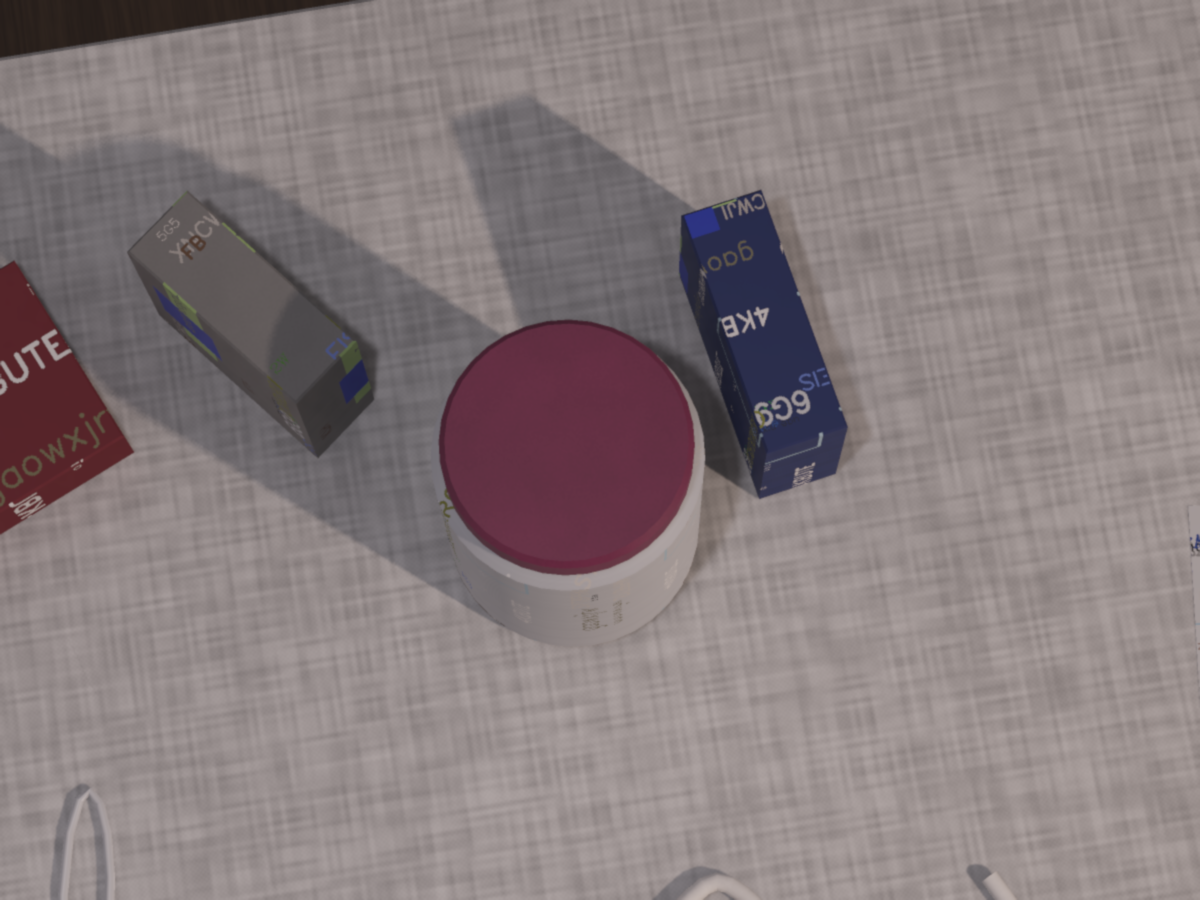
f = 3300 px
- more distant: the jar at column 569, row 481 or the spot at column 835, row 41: the spot at column 835, row 41
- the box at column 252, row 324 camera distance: 111.5 centimetres
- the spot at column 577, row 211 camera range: 120.7 centimetres
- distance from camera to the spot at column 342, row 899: 114.9 centimetres
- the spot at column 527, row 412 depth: 105.7 centimetres
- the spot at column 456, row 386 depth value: 106.0 centimetres
